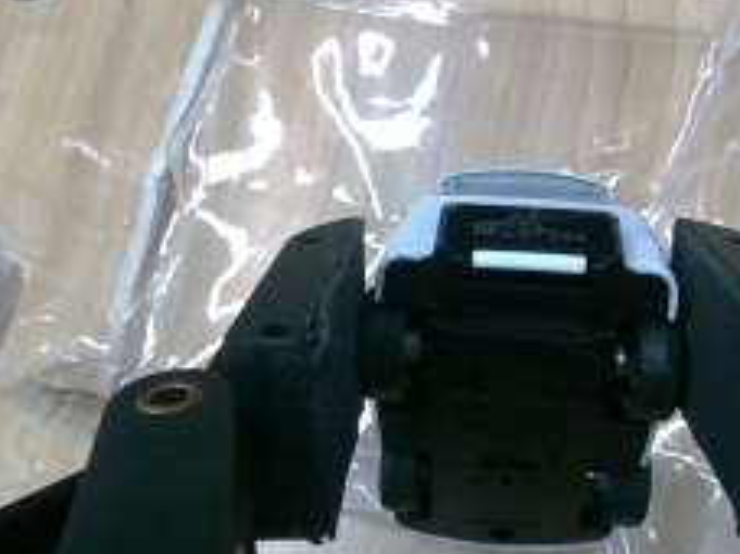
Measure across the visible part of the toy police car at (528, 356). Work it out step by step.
Real size ≈ 4.6 cm
Opposite edges: (363, 356), (679, 356)
Apparent size = 679 − 363 = 316 px
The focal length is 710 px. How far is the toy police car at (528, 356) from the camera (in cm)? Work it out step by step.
Distance = focal length × real size ÷ apparent size = 710 × 4.6 ÷ 316 = 10.3 cm
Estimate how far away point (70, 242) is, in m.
0.306
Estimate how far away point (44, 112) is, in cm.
32.0
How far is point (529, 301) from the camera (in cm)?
10.3
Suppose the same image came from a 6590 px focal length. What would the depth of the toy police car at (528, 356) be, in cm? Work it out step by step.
Distance = focal length × real size ÷ apparent size = 6590 × 4.6 ÷ 316 = 95.9 cm
